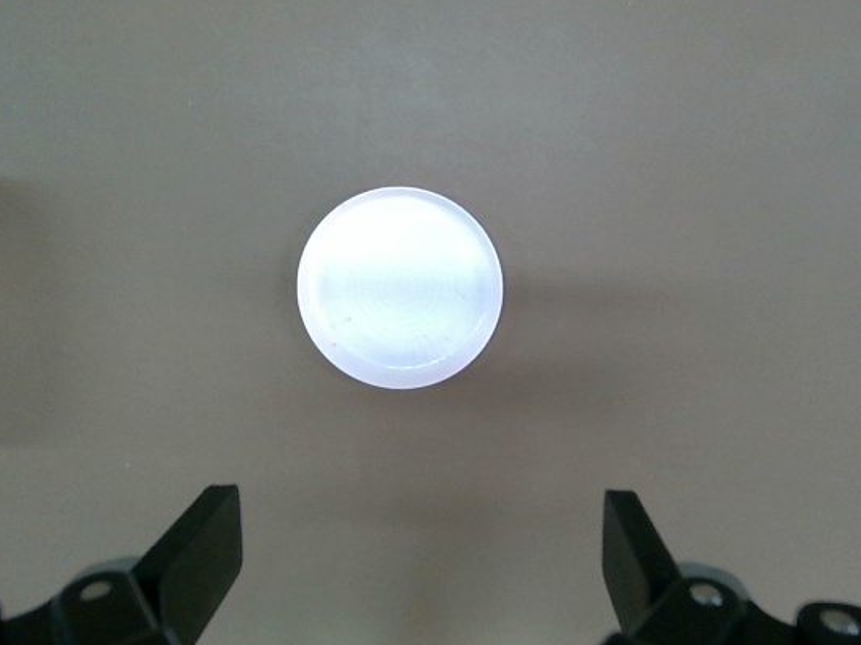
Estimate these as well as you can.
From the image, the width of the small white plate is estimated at 183 mm.
